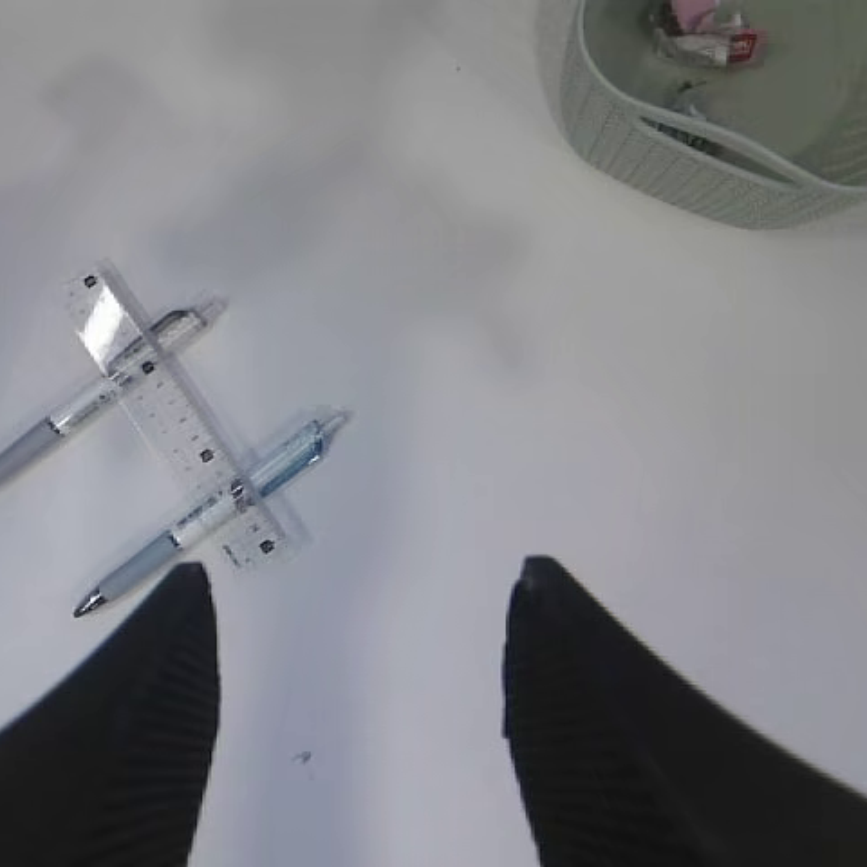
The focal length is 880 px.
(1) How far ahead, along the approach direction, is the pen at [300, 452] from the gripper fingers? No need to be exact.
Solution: About 26 cm, forward only.
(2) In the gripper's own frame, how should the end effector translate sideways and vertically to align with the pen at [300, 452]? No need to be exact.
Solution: Move 2 cm to the left and 12 cm down.
